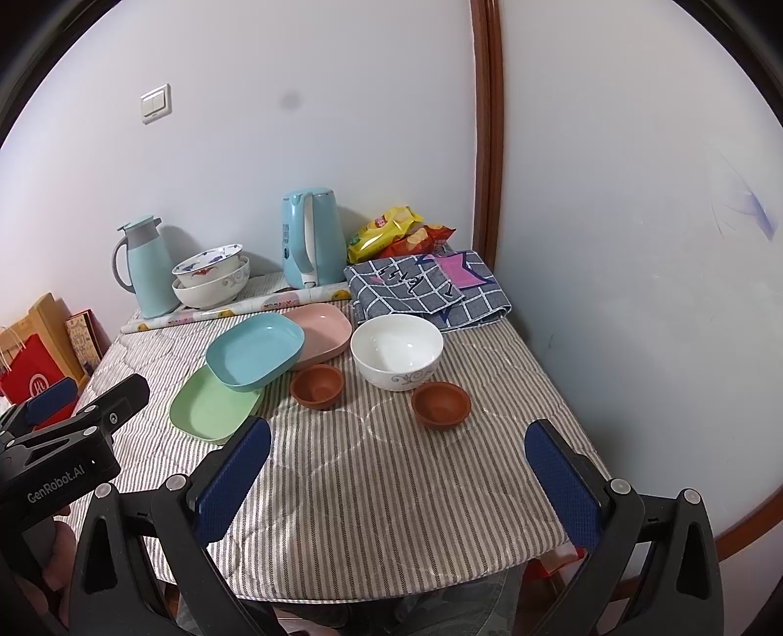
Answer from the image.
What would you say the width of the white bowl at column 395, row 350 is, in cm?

11.7 cm

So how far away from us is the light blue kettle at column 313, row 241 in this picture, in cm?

54.8 cm

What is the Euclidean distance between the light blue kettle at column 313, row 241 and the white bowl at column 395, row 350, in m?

0.279 m

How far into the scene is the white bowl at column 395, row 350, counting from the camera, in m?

0.437 m

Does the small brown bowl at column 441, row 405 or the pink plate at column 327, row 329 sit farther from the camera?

The pink plate

